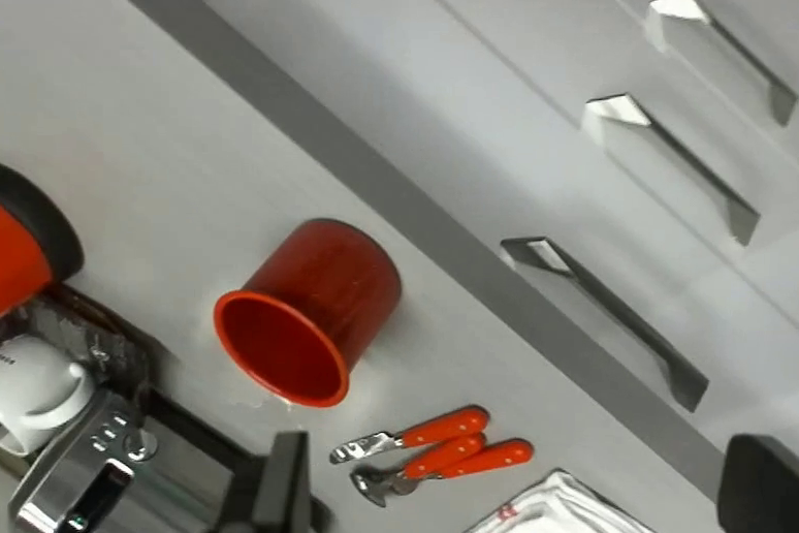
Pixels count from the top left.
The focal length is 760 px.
- How wide is the red cup near x=342, y=308, for grasping purposes? Roughly is fine. Tell me briefly.
- The red cup near x=342, y=308 is approximately 77 mm in width.
- For my depth test, please say which of the handle near x=617, y=110 and the red cup near x=342, y=308 is the farther object. Answer in a sentence.
- As for the handle near x=617, y=110 and the red cup near x=342, y=308, the farther away is the handle.
- Longest side of the red cup near x=342, y=308 — how long? Roughly is fine. Answer in a sentence.
- Along its longest axis, the red cup near x=342, y=308 measures 112 mm.
